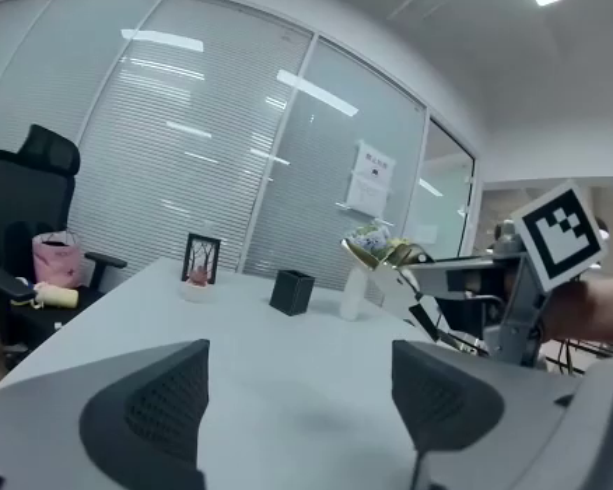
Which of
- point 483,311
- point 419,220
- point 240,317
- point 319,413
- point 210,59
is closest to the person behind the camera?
point 483,311

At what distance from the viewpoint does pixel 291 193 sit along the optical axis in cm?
119.9

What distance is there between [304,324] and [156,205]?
37.35 inches

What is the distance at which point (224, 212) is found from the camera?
1068mm

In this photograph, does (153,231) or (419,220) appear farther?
(419,220)

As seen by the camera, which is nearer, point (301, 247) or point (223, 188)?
point (223, 188)

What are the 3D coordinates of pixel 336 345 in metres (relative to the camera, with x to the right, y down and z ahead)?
(0.073, 0.242, 0.482)

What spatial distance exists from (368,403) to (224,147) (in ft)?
3.933

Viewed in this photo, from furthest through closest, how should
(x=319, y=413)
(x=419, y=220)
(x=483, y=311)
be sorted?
1. (x=419, y=220)
2. (x=319, y=413)
3. (x=483, y=311)

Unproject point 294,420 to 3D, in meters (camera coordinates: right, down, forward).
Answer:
(-0.014, 0.224, 0.224)

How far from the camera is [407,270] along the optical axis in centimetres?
18.6

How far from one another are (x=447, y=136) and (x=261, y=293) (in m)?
2.234

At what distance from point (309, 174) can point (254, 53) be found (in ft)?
2.766

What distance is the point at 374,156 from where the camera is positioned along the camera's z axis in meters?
1.374

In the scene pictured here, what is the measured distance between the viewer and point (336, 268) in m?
1.361

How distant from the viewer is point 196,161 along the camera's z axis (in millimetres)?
985

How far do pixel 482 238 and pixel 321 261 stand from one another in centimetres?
338.7

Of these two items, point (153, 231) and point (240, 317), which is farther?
point (153, 231)

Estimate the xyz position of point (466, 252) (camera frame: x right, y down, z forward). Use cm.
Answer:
(167.0, 8.2, 191.8)

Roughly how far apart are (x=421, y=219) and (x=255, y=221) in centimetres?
140.7

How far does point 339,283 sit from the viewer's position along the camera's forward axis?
138.3 cm

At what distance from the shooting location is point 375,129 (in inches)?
53.68

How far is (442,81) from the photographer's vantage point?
1597 mm
